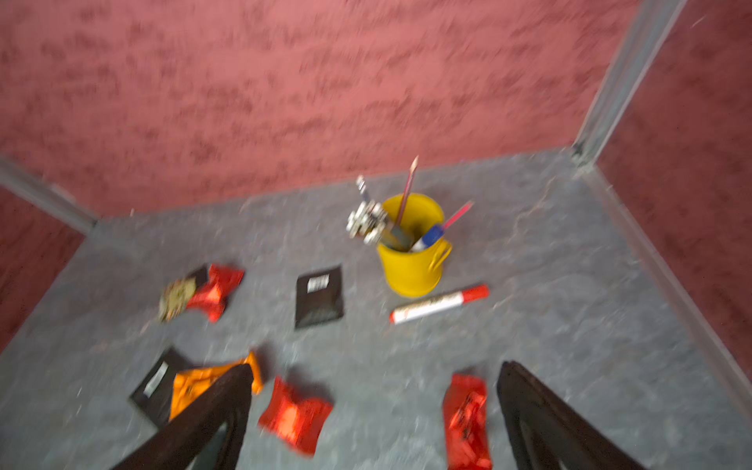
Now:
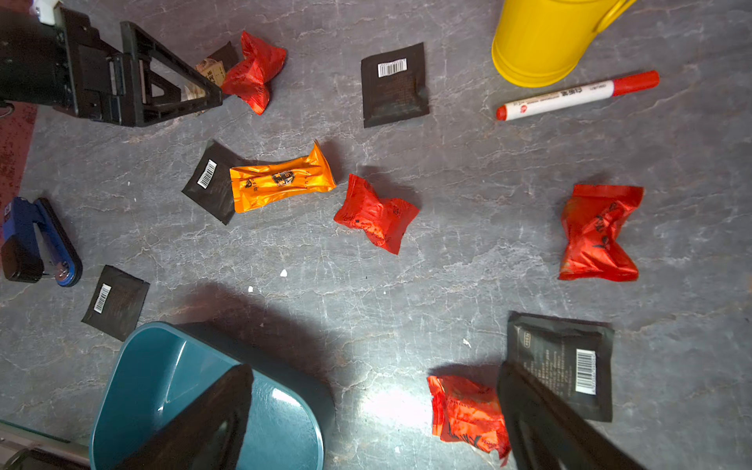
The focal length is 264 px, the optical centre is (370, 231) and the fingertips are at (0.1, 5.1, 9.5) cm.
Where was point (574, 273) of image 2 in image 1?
[454, 467]
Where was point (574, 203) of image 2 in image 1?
[449, 393]
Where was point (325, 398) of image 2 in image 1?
out of view
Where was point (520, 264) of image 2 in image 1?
[419, 457]
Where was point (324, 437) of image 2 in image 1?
out of view
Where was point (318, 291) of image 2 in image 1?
out of view
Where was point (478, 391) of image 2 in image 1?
out of view
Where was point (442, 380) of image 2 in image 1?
out of view
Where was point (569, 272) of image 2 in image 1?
[451, 465]
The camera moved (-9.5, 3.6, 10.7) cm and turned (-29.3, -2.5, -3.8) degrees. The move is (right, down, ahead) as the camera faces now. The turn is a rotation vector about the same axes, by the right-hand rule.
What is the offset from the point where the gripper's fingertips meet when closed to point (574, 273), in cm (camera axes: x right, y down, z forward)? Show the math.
Same point in image 1: (454, 467)
Lens distortion: small
With the camera's turn undone = (454, 467) rotated by (29.3, 2.5, 3.8) degrees = (437, 295)
Disparity in x = 437 - 574 = -137 px
Pixels from centre = 437 - 370 = 67 px
Depth = (focal length × move right - pixels from centre × move ahead) / disparity = (264 × (-9.5) - 67 × 10.7) / (-137) = (-2508 - 716.9) / (-137) = -3224.9 / (-137) = 23.5 cm
Right of the camera ≈ 18.2 cm
Down from the camera ≈ 3.6 cm
From the fingertips = (right, down, depth) - fingertips = (18.2, 3.6, 23.5) - (0.1, 5.1, 9.5) = (18.1, -1.5, 14.0) cm
Would the fingertips close on that exact spot? no
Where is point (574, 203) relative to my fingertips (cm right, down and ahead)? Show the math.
Same point in image 1: (449, 393)
Lens distortion: small
With the camera's turn undone = (449, 393) rotated by (29.3, 2.5, 3.8) degrees = (444, 247)
Disparity in x = 444 - 574 = -130 px
Pixels from centre = 444 - 370 = 74 px
Depth = (focal length × move right - pixels from centre × move ahead) / disparity = (264 × (-9.5) - 74 × 10.7) / (-130) = (-2508 - 791.8) / (-130) = -3299.8 / (-130) = 25.4 cm
Right of the camera ≈ 19.6 cm
Down from the camera ≈ -2.4 cm
From the fingertips = (right, down, depth) - fingertips = (19.6, -2.4, 25.4) - (0.1, 5.1, 9.5) = (19.5, -7.5, 15.9) cm
Would the fingertips close on that exact spot? no
